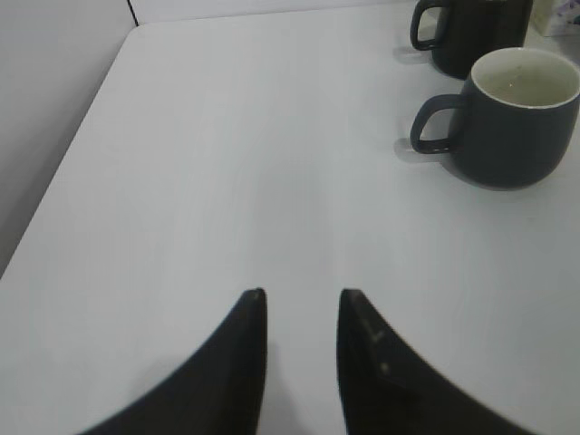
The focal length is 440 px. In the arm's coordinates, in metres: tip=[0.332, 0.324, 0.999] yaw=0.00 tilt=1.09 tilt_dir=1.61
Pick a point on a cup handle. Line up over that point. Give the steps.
Cup handle: pixel (438, 103)
Spot straight below the gripper: below the image
Gap right in the image ≈ 0.104 m
Gap up in the image ≈ 0.235 m
Image right, in the arm's axes = (cos(yaw), sin(yaw)) = (cos(0.00), sin(0.00)) = (1.000, 0.000)
Image up, in the arm's axes = (-sin(yaw), cos(yaw)) = (0.000, 1.000)
Move = gap right × image right + gap up × image up = 0.104 × (1.000, 0.000) + 0.235 × (0.000, 1.000) = (0.104, 0.235) m
New position = tip + move = (0.332, 0.324) + (0.104, 0.235) = (0.436, 0.559) m
Length of the move = √(0.104² + 0.235²) = 0.257 m
Already lined up (within 0.02 m)? 0.257 ≥ 0.02, so no
